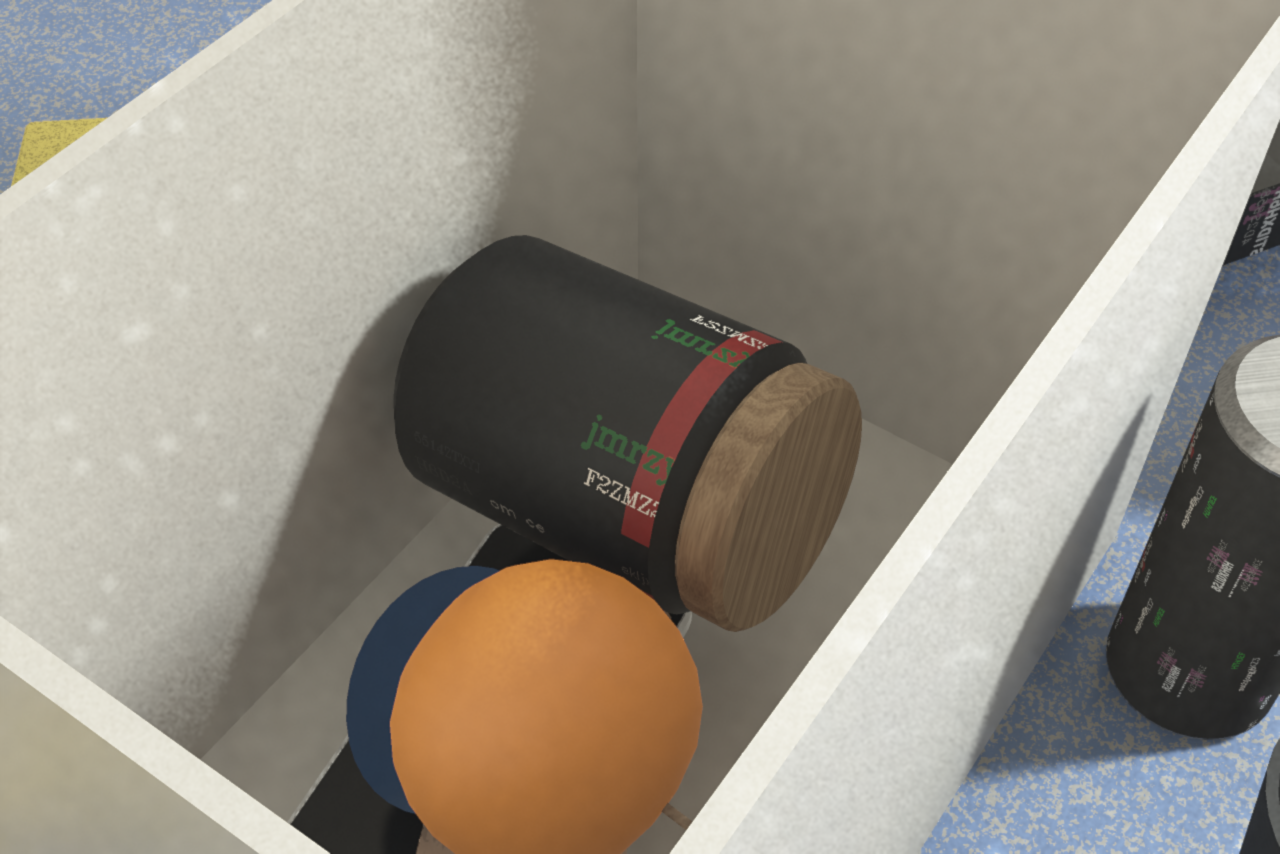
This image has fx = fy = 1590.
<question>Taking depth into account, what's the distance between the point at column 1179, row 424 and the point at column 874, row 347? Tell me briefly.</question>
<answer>Around 12.1 cm.</answer>
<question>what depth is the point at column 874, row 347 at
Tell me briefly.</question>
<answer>Maybe 54.1 cm.</answer>
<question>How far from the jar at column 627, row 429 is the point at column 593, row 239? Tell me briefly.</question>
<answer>Around 15.5 cm, point to point.</answer>
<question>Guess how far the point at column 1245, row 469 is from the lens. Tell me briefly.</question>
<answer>Approximately 40.1 cm.</answer>
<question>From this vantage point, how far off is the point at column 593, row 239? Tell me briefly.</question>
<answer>54.9 cm or so.</answer>
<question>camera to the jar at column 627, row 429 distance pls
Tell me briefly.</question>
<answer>41.0 cm.</answer>
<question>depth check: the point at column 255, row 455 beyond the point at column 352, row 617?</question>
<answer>no</answer>
